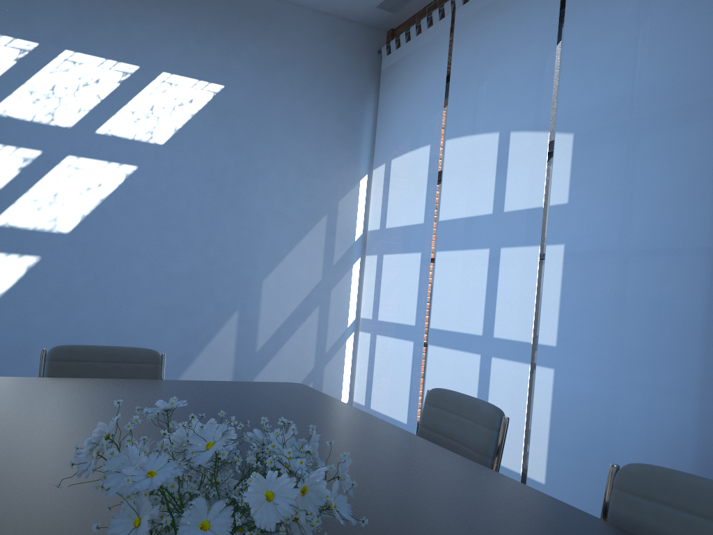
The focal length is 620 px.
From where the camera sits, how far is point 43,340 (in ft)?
16.5

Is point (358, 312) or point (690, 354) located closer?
point (690, 354)

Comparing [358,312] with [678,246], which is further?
[358,312]

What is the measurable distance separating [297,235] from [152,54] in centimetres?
202

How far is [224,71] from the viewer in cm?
561

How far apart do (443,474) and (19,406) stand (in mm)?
1381

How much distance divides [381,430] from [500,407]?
2.24 metres

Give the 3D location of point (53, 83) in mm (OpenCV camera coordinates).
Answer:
(-2458, -1697, 5014)

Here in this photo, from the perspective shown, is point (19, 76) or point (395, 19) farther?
point (395, 19)

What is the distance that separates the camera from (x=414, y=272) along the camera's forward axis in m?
5.29

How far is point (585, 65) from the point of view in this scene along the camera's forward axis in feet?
12.1

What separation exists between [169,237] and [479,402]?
3935 mm

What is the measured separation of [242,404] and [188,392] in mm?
297

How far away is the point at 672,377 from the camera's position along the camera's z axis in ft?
9.88

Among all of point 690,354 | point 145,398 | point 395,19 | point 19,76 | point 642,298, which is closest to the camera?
point 145,398

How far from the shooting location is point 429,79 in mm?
5329

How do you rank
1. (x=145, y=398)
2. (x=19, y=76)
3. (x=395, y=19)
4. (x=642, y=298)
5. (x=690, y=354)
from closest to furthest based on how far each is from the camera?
(x=145, y=398)
(x=690, y=354)
(x=642, y=298)
(x=19, y=76)
(x=395, y=19)

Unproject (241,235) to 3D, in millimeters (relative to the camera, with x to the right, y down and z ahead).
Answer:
(-1068, -528, 5717)

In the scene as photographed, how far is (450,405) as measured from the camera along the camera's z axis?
7.79 ft

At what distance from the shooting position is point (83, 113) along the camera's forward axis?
16.8 feet

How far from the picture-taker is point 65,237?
5083 mm

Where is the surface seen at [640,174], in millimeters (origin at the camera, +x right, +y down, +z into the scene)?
(1509, -624, 3273)

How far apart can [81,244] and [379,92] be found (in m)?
3.22
